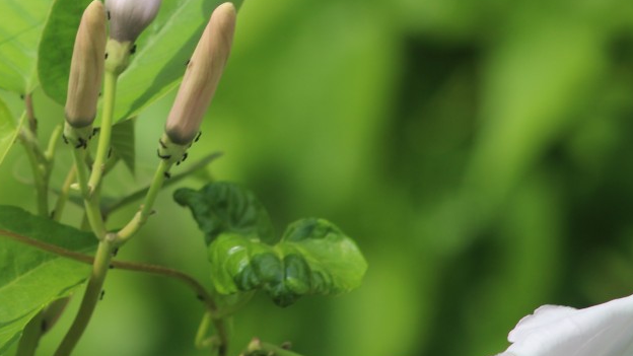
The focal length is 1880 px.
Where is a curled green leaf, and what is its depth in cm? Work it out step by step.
Pixel: (288, 263)
Edges: (212, 265), (363, 260)
Size in the image = √((363 − 212)² + (265 − 260)²) = 151 px
True size ≈ 2.4 cm
Distance = focal length × true size / size in the image = 1880 × 2.4 / 151 = 29.9 cm
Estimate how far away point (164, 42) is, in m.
0.327
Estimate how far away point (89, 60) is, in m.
0.292
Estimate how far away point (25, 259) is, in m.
0.291
